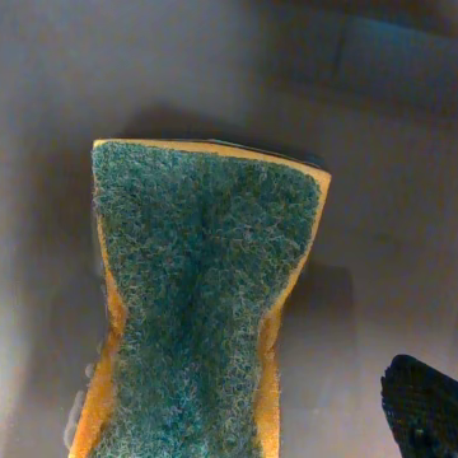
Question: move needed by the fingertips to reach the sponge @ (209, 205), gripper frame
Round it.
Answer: Right by 0.01 m, up by 0.04 m, forward by 0.01 m

